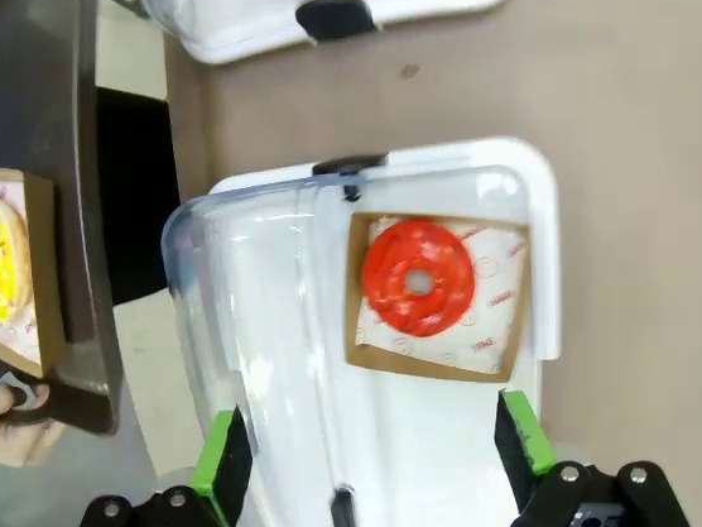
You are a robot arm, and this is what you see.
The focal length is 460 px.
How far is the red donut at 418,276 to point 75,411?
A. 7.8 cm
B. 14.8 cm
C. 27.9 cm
C.
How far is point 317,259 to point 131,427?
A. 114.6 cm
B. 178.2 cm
B.
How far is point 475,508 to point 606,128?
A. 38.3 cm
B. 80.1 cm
A.
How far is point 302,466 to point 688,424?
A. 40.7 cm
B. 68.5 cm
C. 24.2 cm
A.
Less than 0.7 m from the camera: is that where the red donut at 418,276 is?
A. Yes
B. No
A.
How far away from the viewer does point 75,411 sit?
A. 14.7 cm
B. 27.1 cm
B.
